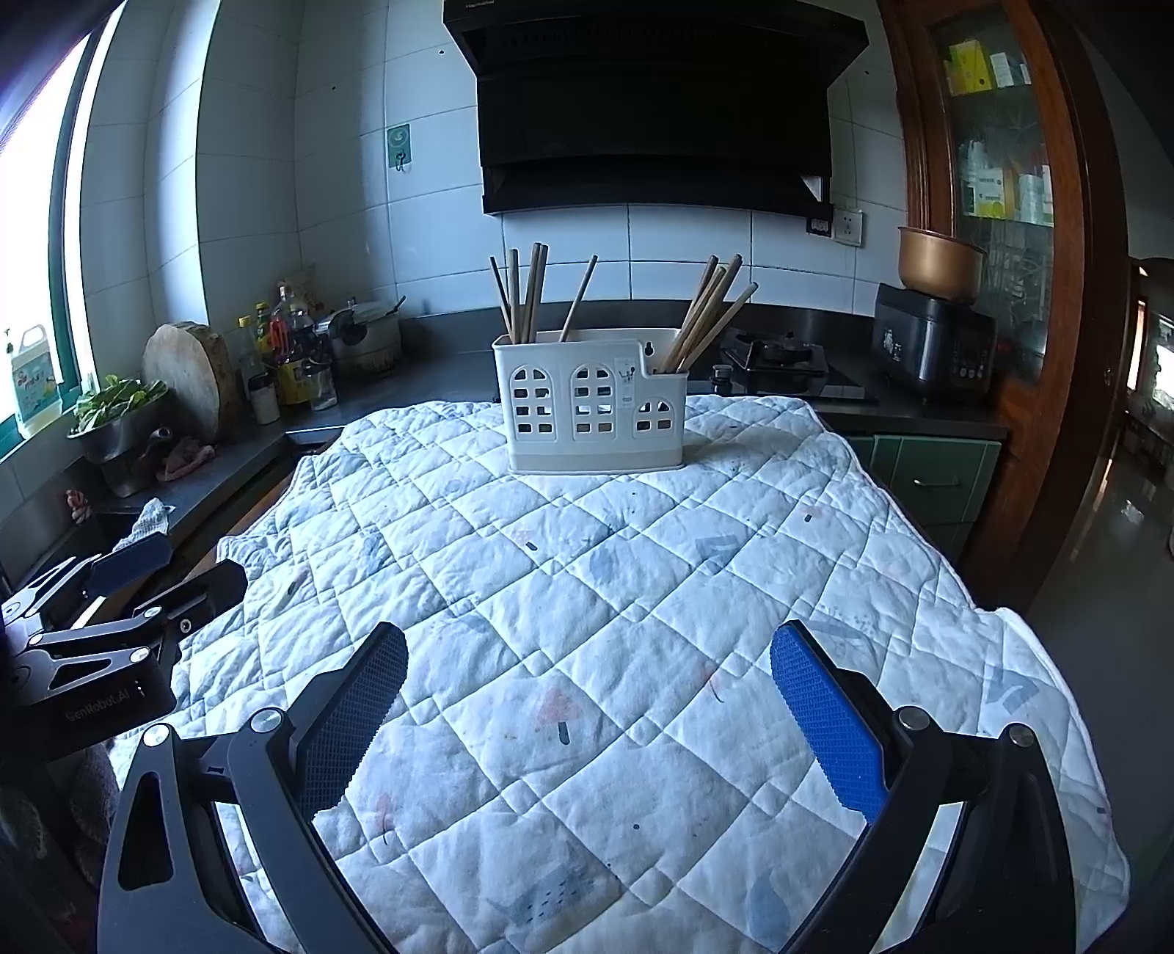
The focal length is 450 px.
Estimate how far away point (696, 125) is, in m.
0.781
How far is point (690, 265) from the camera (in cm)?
105.5
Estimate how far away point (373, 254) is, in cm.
105.5
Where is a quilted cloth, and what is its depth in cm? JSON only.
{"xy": [588, 766], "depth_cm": 20.6}
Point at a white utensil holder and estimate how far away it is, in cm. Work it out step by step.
Position in the image: (585, 405)
Endpoints: (501, 404), (685, 398)
Apparent size = √((685 − 501)² + (404 − 398)²) = 184 px
True size ≈ 18.8 cm
Distance from the camera = focal length × true size ÷ apparent size = 450 × 18.8 ÷ 184 = 46.0 cm
